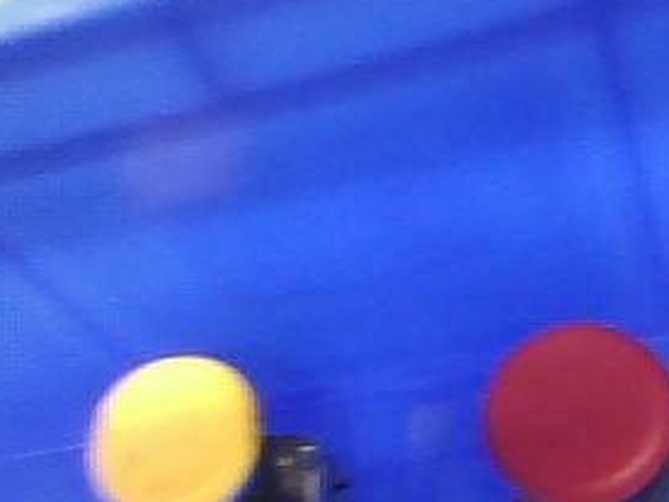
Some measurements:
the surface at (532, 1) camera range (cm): 19.0
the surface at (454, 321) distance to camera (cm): 27.4
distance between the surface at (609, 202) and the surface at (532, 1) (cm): 6.0
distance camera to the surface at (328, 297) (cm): 26.4
